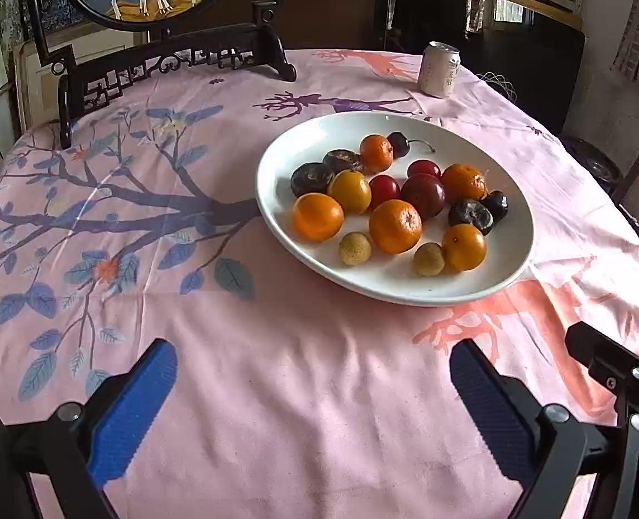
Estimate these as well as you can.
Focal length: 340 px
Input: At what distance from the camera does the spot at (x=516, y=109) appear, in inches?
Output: I'd say 20 inches.
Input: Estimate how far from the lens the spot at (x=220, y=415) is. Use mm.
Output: Roughly 184 millimeters from the viewpoint.
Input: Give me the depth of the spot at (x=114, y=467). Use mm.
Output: 64 millimeters from the camera.
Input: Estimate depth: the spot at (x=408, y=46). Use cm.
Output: I'd say 105 centimeters.
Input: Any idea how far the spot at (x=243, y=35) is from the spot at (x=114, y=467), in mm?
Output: I'd say 602 millimeters.
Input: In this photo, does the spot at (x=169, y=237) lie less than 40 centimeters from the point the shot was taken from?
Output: Yes.
